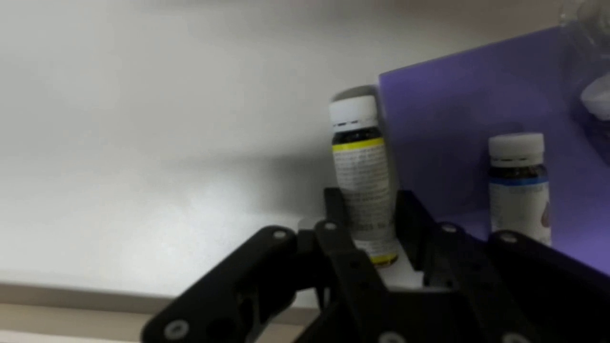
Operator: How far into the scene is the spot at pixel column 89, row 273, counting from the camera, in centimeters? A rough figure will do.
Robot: 18
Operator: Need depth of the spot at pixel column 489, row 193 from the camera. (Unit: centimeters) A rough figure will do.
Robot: 17
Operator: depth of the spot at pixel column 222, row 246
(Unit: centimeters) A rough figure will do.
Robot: 18
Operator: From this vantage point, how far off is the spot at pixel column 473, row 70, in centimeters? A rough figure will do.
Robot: 17
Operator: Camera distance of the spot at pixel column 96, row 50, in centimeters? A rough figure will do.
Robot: 17
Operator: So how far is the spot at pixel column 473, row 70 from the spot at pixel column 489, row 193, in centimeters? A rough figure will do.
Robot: 6
